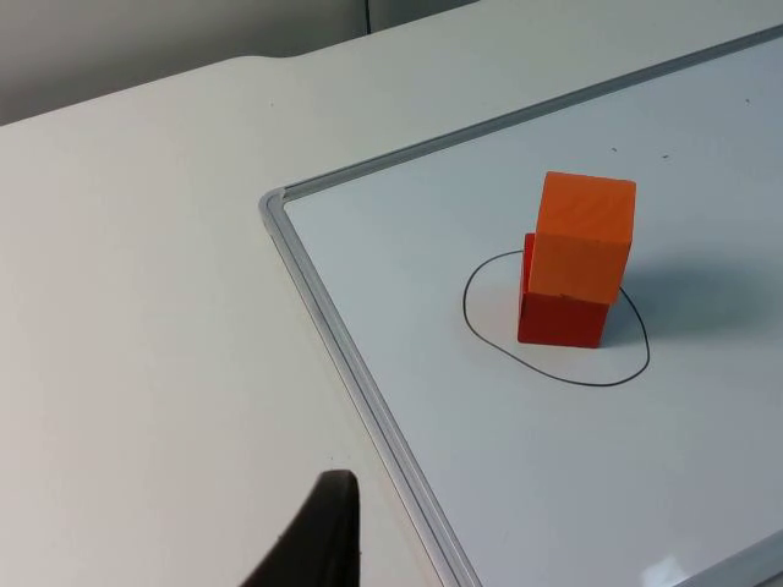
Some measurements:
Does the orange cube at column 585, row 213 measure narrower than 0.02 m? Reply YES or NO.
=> NO
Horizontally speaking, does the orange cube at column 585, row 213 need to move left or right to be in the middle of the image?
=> left
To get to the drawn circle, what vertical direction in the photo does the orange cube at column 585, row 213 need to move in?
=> down
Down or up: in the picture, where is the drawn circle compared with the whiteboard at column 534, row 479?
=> up
